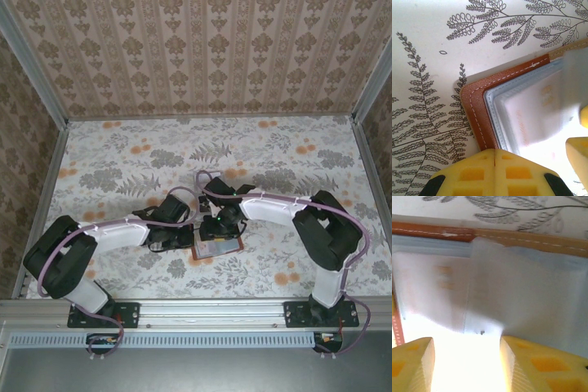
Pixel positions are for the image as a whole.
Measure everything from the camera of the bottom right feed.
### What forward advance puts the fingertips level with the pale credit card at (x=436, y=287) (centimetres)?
1.7

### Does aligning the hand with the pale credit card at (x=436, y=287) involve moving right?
nope

